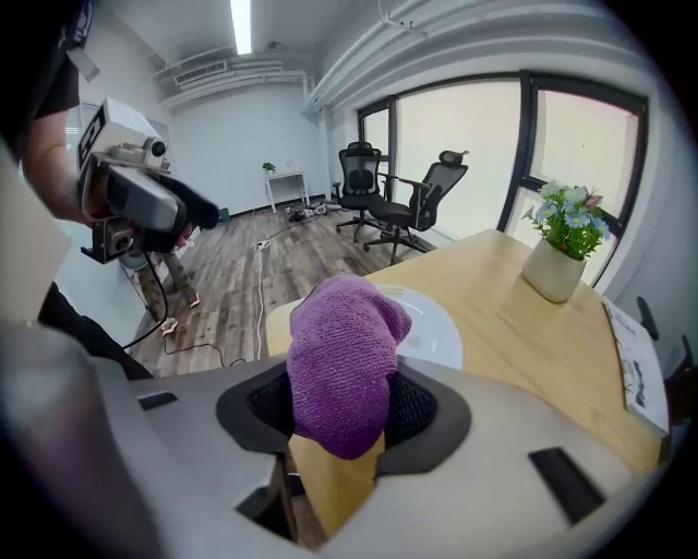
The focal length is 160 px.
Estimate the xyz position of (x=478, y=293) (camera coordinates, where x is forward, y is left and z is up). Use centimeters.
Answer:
(19.8, -19.4, -2.8)

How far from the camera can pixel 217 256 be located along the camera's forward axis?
6.280 feet

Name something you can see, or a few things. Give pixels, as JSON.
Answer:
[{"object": "purple cloth", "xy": [340, 355]}]

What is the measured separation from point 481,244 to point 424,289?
0.788 feet

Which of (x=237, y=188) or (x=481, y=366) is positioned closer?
(x=481, y=366)

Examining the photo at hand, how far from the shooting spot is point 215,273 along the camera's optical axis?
1599 millimetres

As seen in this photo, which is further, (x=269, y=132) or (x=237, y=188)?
(x=237, y=188)

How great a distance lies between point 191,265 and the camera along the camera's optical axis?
179.5cm

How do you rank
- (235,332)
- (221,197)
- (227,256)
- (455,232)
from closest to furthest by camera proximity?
(235,332) < (455,232) < (227,256) < (221,197)

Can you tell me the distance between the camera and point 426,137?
4.896ft

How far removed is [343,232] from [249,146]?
2768 mm

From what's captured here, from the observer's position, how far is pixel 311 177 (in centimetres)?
341.4

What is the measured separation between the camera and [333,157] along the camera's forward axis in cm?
307.8

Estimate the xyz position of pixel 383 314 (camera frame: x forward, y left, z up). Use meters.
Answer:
(0.085, -0.021, -0.022)

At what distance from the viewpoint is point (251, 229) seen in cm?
253.0

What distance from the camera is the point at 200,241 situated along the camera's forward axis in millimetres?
2434

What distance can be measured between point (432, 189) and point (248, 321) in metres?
1.950

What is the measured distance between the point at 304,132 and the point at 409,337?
4123 millimetres
